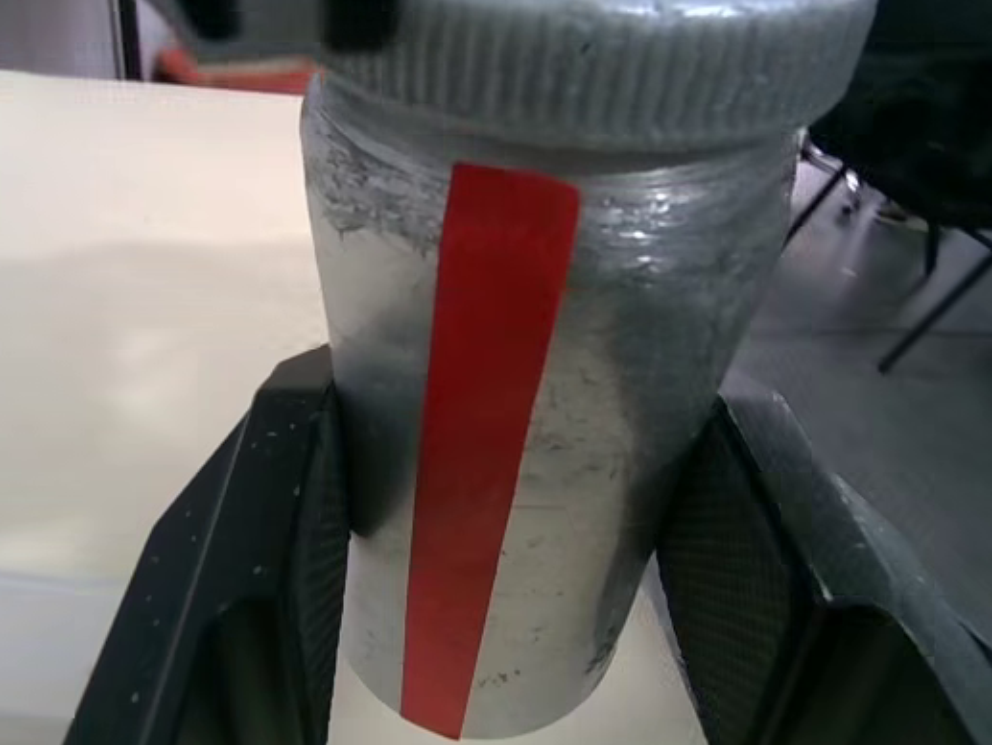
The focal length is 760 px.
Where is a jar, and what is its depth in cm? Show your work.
Pixel: (492, 436)
Edges: (309, 210), (722, 370)
Size in pixels = sqrt((722 - 309)**2 + (370 - 210)**2) = 443 px
Physical size ~ 4.0 cm
Depth = focal length * physical size / size in pixels = 760 * 4.0 / 443 = 6.9 cm
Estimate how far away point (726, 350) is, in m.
0.068
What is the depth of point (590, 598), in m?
0.083
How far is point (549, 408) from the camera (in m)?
0.064
